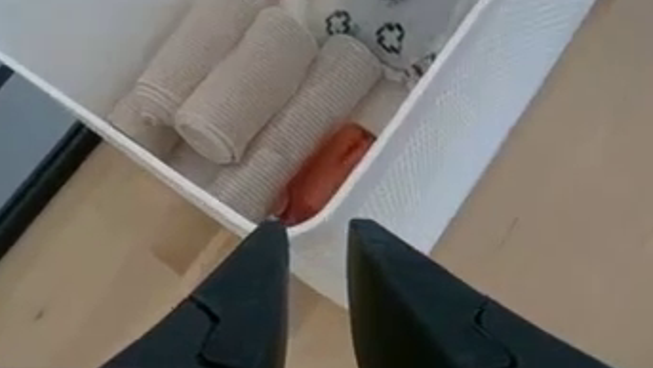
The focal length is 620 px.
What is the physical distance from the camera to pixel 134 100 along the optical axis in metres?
0.460

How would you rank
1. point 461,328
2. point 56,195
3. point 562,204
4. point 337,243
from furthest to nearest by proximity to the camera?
point 56,195 > point 562,204 > point 337,243 > point 461,328

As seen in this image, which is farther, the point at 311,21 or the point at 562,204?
the point at 311,21

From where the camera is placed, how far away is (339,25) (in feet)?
1.514

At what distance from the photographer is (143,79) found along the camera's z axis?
1.522 ft

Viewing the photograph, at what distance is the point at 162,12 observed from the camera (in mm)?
490

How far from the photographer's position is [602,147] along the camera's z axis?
425mm

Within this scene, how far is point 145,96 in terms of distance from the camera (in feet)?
1.505

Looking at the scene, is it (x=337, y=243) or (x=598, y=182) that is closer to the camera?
(x=337, y=243)

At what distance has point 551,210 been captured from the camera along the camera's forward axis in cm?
41.4

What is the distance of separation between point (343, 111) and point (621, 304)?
209 mm

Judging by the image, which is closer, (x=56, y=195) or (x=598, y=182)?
(x=598, y=182)

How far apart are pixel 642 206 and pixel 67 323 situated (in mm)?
395

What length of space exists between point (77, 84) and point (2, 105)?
1.469 meters

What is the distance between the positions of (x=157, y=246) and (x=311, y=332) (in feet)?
0.442

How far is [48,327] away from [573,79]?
0.419 meters

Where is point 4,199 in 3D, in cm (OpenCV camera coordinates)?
(-27.3, 1.4, 49.3)

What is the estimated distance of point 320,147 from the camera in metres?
0.444

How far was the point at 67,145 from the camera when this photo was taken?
49.9 centimetres

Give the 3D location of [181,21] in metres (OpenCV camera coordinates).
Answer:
(-0.118, -0.132, 0.483)

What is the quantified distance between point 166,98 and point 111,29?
0.227ft

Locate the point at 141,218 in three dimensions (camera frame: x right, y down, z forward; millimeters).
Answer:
(-144, 27, 469)

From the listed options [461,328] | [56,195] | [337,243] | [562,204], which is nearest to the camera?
[461,328]
